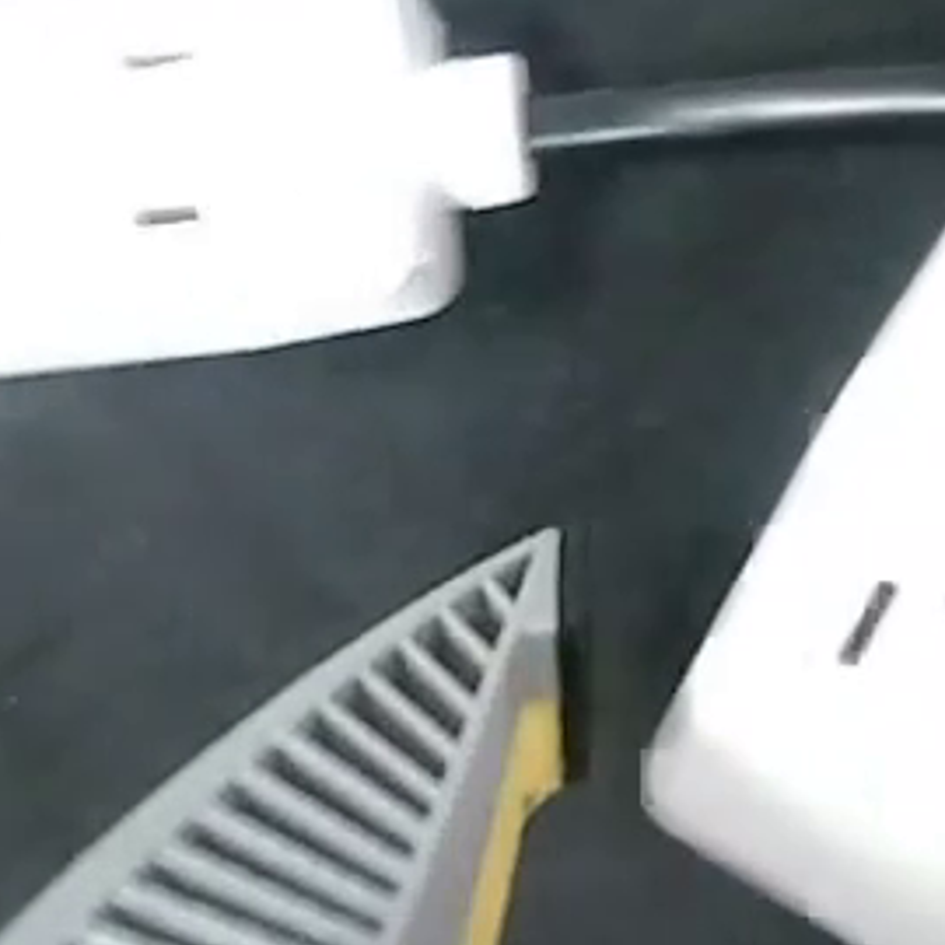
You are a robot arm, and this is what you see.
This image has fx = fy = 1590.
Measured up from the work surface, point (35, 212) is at 2.0 centimeters.
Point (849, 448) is 1.7 centimeters above the work surface.
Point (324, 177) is 1.6 centimeters above the work surface.
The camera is 12.3 centimeters above the work surface.
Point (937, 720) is 1.8 centimeters above the work surface.
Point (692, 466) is 0.0 centimeters above the work surface.
